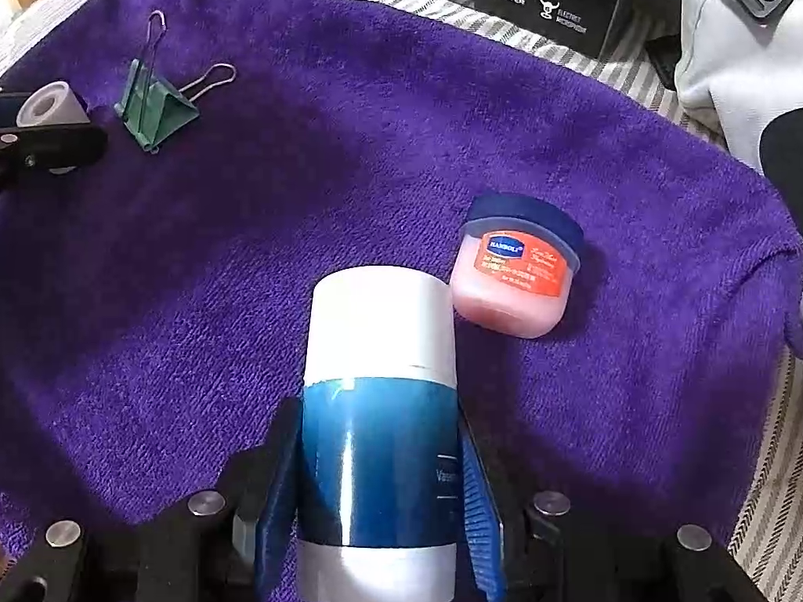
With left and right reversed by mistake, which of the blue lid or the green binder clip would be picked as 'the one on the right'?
The green binder clip.
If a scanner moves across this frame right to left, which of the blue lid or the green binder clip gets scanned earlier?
The blue lid.
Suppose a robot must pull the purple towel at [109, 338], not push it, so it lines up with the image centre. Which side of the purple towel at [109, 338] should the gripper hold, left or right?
Right.
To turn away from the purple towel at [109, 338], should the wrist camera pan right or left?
Right.
